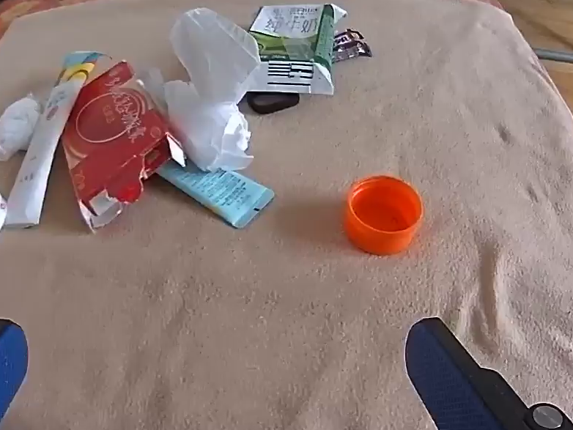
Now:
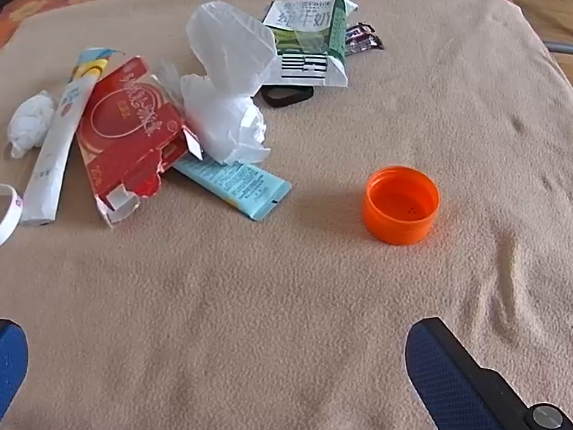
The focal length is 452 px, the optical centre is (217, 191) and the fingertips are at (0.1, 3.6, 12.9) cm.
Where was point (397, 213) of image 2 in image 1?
[379, 222]
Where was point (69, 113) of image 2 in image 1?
[55, 117]
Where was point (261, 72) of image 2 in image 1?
[244, 80]
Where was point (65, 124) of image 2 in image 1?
[50, 127]
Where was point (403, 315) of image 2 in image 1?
[382, 325]
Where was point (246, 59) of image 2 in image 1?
[229, 67]
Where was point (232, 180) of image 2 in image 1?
[214, 187]
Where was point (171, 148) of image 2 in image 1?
[154, 154]
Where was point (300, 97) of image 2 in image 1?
[286, 104]
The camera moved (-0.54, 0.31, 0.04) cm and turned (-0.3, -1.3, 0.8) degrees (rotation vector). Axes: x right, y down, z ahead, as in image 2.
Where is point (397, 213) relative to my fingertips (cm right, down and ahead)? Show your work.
In image 1: (379, 222)
Lens distortion: small
Corrected for the turn = (379, 222) rotated by (0.3, 1.3, -0.8) degrees = (391, 218)
Parallax in x = 391 - 397 = -6 px, too small to triangulate
Estimated depth ≈ 27.0 cm
Right of the camera ≈ 11.4 cm
Down from the camera ≈ 1.4 cm
From the fingertips = (right, down, depth) - fingertips = (11.4, 1.4, 27.0) - (0.1, 3.6, 12.9) = (11.3, -2.2, 14.1) cm
Between the fingers? no
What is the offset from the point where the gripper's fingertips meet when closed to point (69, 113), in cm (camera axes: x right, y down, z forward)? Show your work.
In image 1: (55, 117)
Lens distortion: small
Corrected for the turn = (55, 117) rotated by (0.3, 1.3, -0.8) degrees = (65, 117)
Parallax in x = 65 - 69 = -4 px, too small to triangulate
Estimated depth ≈ 34.4 cm
Right of the camera ≈ -11.8 cm
Down from the camera ≈ -6.2 cm
From the fingertips = (right, down, depth) - fingertips = (-11.8, -6.2, 34.4) - (0.1, 3.6, 12.9) = (-11.9, -9.8, 21.5) cm
Between the fingers? no
